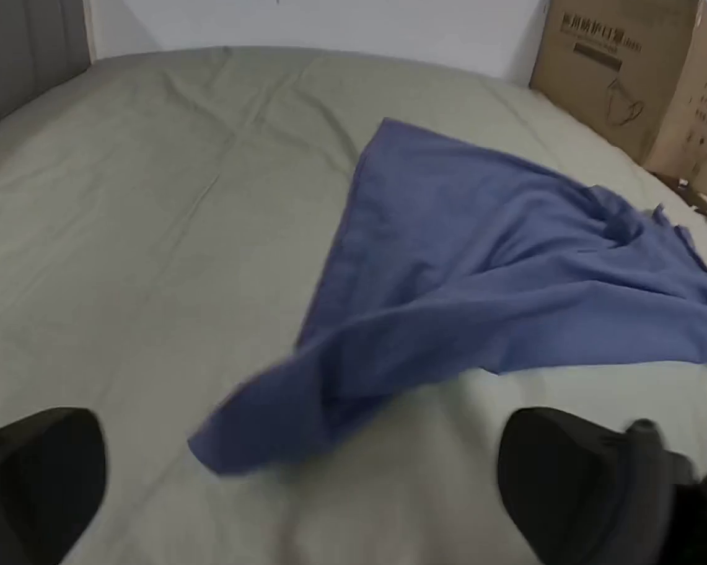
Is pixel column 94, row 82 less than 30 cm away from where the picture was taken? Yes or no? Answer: no
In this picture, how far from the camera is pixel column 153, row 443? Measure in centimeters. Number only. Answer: 14.8
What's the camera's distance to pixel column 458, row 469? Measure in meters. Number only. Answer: 0.164
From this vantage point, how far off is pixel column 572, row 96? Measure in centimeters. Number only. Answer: 88.6
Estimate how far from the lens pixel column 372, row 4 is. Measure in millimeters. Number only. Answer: 839
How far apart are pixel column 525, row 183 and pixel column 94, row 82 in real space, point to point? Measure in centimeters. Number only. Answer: 83.6
